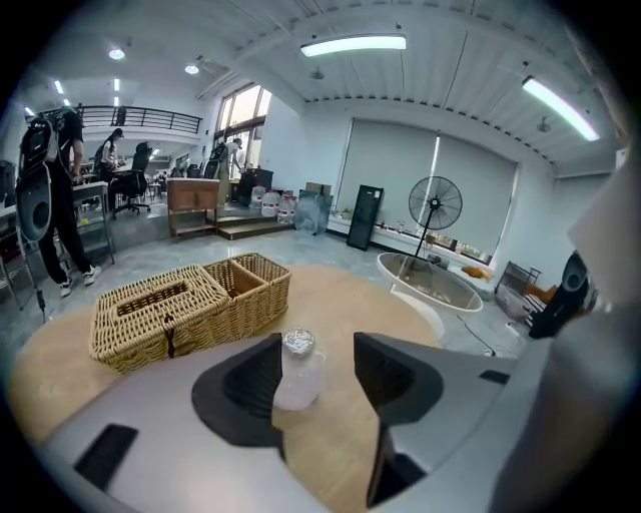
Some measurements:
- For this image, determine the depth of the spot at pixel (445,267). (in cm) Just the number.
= 215.9
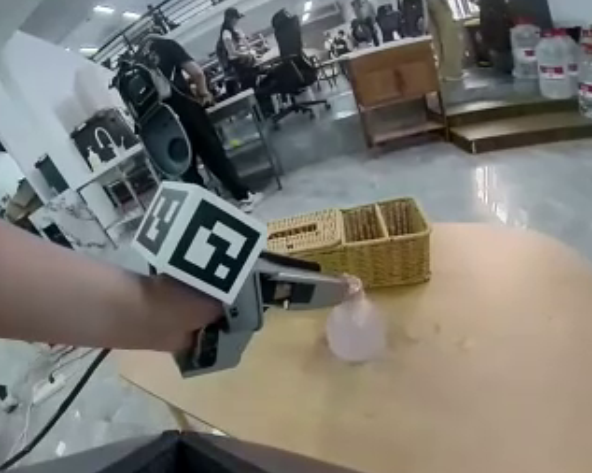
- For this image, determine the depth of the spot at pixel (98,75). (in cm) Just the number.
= 340.2
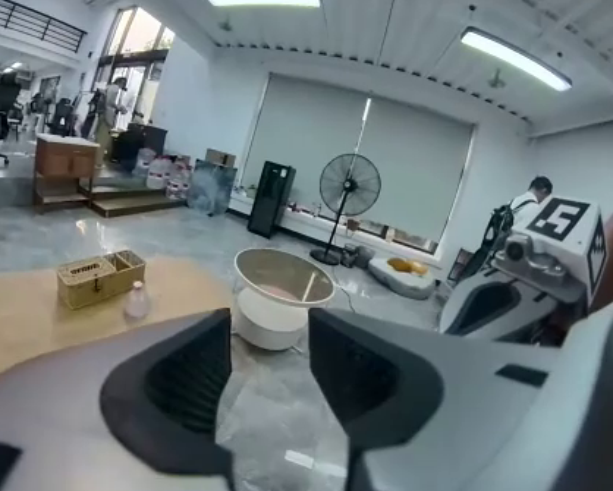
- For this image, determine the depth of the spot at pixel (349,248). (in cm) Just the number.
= 324.1
